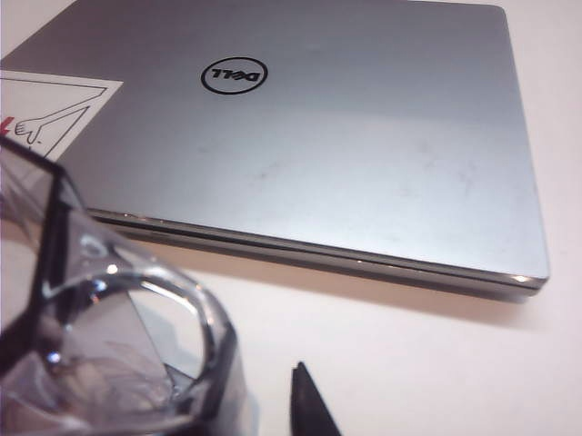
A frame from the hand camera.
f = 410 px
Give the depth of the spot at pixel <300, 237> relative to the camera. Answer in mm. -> 171 mm, roughly.
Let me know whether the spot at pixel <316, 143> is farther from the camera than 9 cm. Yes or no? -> Yes
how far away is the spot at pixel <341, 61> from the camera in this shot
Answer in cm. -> The camera is 25.4 cm from the spot at pixel <341, 61>.
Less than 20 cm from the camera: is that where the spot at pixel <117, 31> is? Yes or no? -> No
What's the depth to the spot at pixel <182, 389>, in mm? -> Approximately 151 mm.
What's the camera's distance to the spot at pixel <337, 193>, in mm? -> About 185 mm.
